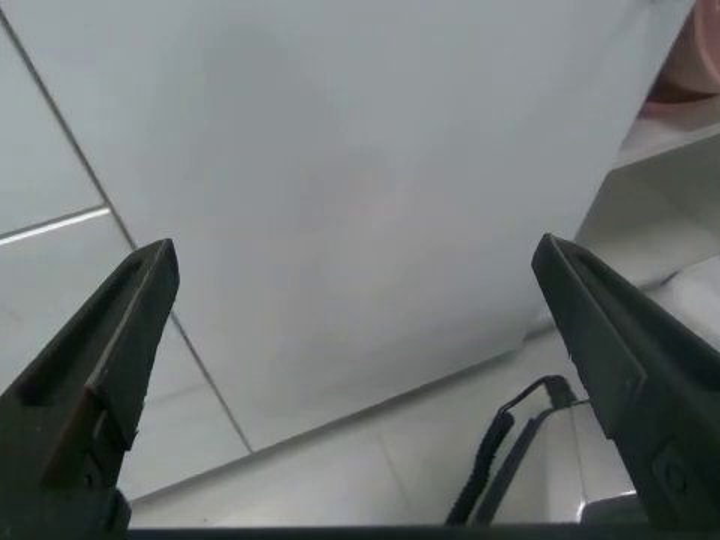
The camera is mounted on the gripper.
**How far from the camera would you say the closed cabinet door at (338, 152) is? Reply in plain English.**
Along the camera's viewing axis, the closed cabinet door at (338, 152) is 11.8 in out.

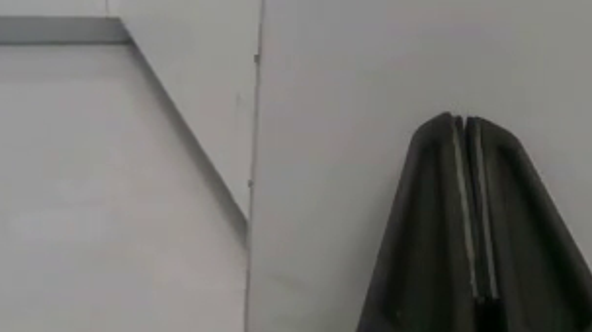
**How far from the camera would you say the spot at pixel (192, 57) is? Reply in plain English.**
Along the camera's viewing axis, the spot at pixel (192, 57) is 58.1 in out.

